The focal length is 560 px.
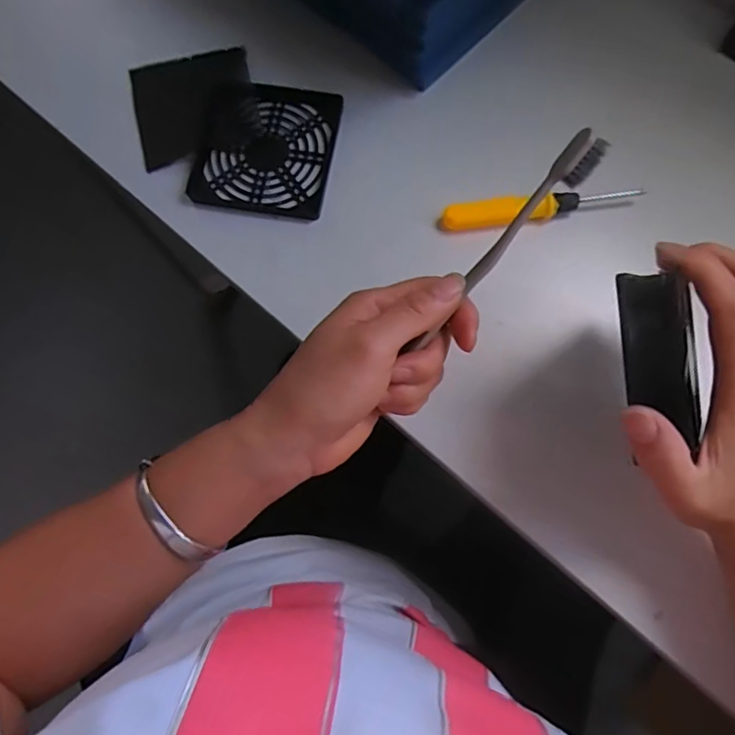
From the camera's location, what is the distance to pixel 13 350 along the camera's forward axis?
4.360 ft

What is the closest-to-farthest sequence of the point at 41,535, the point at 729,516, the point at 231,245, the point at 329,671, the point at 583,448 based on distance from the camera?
the point at 329,671, the point at 729,516, the point at 41,535, the point at 583,448, the point at 231,245

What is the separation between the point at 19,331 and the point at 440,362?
1.33m

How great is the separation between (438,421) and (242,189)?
21.8cm

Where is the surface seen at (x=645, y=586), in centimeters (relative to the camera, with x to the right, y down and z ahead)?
(16.7, 13.2, 33.9)

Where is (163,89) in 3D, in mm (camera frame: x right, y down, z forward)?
(-150, -205, 416)

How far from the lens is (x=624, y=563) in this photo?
0.34 metres

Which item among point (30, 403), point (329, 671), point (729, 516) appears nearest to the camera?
point (329, 671)

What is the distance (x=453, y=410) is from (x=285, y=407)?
14.3 cm

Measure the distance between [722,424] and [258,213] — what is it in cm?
31.4

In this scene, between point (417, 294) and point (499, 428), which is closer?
point (417, 294)

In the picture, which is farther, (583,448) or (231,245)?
(231,245)

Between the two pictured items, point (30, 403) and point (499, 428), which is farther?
point (30, 403)

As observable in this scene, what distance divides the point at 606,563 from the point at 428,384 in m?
0.17

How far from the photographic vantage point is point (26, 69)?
44.6cm

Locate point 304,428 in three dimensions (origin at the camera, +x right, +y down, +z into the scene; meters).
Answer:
(-0.029, 0.029, 0.264)

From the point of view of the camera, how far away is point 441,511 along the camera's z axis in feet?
2.16

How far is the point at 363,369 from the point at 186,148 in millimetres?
250

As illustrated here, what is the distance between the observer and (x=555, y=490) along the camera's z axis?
1.184 ft

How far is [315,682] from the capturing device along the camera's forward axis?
0.22m

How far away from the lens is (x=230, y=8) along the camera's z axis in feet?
1.65

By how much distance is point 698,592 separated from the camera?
327 millimetres

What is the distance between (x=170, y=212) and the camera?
405 mm
